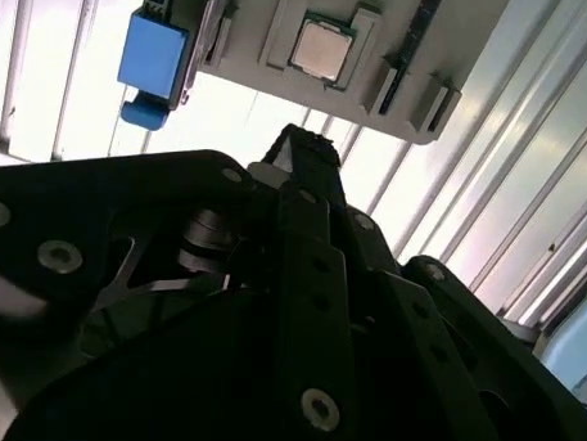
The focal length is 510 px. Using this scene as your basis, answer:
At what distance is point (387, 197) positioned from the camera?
1.320 ft

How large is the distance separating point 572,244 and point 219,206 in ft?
1.336

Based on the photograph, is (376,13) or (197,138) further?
(197,138)

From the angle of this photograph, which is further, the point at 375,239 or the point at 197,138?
the point at 197,138

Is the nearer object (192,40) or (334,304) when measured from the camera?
(334,304)

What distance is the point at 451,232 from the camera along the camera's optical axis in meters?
0.421

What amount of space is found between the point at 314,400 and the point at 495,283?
0.421 m

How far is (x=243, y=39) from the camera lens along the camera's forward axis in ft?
1.065

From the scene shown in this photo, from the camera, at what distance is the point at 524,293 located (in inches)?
18.03

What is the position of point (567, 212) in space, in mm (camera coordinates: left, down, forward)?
(-217, -6, 413)

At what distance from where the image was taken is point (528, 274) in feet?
1.465

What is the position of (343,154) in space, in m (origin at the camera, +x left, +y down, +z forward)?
(-0.037, -0.049, 0.382)

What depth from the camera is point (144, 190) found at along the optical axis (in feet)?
0.307

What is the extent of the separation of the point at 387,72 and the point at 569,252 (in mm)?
236

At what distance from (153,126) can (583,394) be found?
457 millimetres

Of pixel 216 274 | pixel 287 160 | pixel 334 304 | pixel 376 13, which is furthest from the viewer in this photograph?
pixel 376 13

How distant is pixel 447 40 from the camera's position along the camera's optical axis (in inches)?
13.00

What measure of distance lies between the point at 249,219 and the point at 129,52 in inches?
4.15

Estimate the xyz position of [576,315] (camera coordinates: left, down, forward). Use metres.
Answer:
(-0.229, 0.077, 0.427)

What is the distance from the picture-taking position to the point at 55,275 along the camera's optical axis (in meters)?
0.069

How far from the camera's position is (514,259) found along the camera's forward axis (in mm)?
437

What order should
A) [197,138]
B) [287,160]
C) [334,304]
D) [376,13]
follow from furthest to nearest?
1. [197,138]
2. [376,13]
3. [287,160]
4. [334,304]

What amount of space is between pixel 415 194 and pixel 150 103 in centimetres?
25.9
